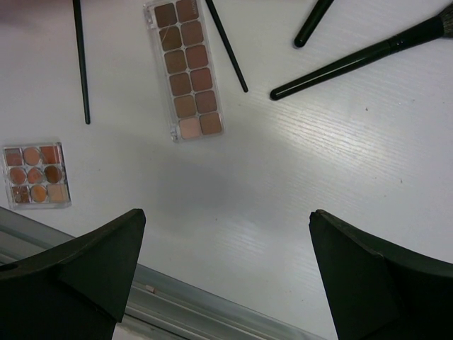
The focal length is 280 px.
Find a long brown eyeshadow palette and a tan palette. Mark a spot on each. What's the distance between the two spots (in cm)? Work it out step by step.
Long brown eyeshadow palette: pixel (175, 23), depth ≈ 25.6 cm
Tan palette: pixel (33, 168), depth ≈ 29.6 cm
Offset across the image ≈ 20.9 cm
Depth offset = 29.6 − 25.6 = 4.0 cm
Total distance = √(offset across the image² + depth offset²) = √(20.9² + 4.0²) = 21.3 cm
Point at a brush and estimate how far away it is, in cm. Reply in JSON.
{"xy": [436, 27], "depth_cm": 23.1}
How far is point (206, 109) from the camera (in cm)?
26.8
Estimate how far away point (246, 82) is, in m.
0.262
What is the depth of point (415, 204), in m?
0.267
